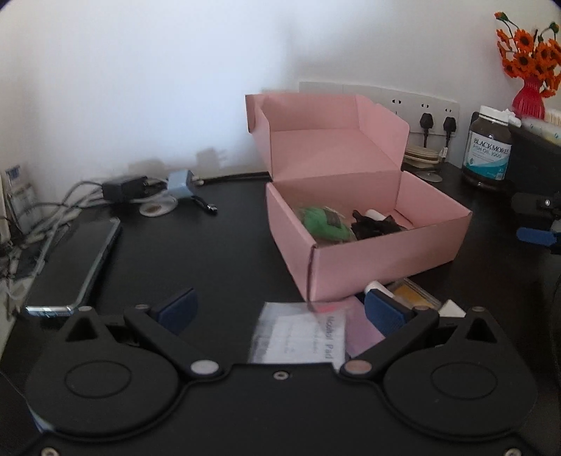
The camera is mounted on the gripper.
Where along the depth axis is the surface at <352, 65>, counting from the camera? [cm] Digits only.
40.6
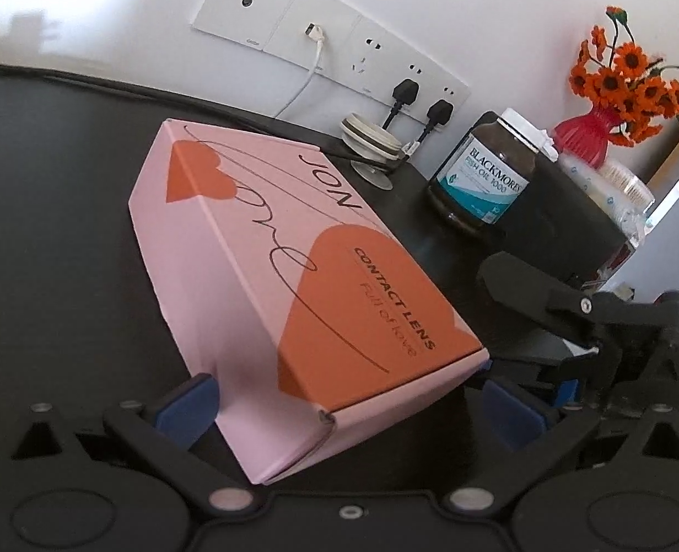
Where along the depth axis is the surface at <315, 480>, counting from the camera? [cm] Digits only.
16.1
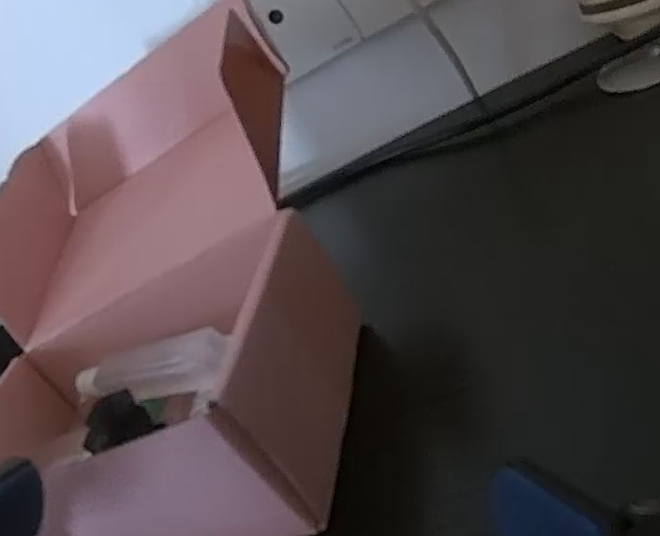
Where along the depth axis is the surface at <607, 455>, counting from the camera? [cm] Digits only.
16.4
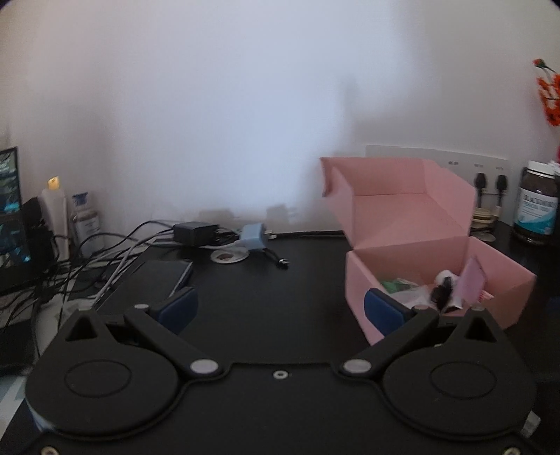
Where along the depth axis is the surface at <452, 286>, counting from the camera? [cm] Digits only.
21.0
